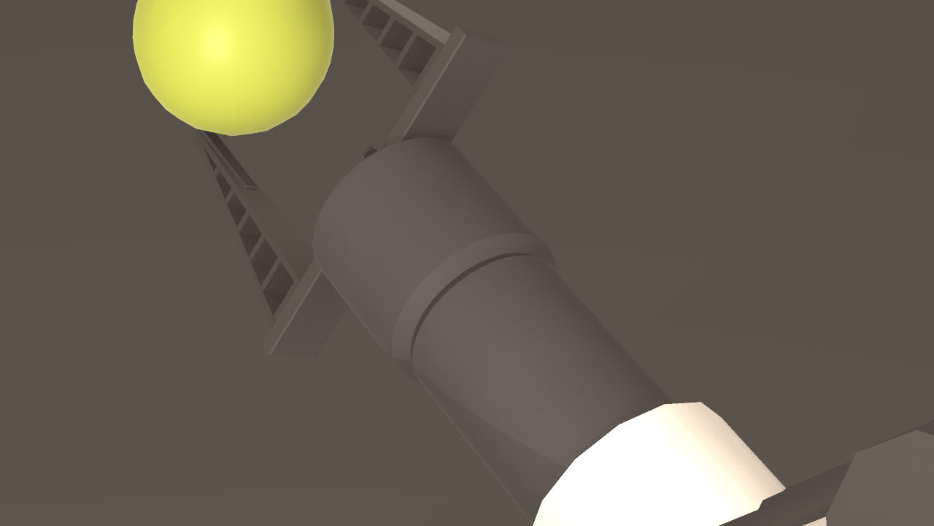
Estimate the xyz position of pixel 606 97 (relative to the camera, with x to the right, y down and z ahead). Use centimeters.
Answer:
(18.0, -21.4, 251.2)

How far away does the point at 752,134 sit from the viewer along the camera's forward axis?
2446 millimetres

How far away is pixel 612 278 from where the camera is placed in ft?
7.25

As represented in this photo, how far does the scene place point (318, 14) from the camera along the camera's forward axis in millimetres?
674

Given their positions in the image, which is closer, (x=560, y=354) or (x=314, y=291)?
(x=560, y=354)

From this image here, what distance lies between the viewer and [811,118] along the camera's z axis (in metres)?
2.48

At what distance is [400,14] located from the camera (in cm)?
63.0

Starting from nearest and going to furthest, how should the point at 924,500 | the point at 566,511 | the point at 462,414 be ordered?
the point at 924,500, the point at 566,511, the point at 462,414

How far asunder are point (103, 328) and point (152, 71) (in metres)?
1.50

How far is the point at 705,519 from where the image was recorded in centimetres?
50.5

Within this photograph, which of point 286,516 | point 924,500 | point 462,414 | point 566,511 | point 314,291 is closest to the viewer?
point 924,500

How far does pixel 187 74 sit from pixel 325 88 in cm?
187.3

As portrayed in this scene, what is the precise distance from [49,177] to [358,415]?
0.58 m

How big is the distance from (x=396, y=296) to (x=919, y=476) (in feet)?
0.93

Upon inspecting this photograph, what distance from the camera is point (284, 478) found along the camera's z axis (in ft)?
6.40

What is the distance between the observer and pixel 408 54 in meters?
0.62

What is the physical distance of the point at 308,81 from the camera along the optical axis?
67.7cm

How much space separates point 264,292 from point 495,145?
1776mm

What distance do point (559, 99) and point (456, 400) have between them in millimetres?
1958

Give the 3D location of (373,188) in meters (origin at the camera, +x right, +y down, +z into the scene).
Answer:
(-0.029, -0.023, 0.601)

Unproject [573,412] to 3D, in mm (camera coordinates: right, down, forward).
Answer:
(30, 42, 541)

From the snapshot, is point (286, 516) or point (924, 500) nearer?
point (924, 500)

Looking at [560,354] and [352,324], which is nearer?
[560,354]
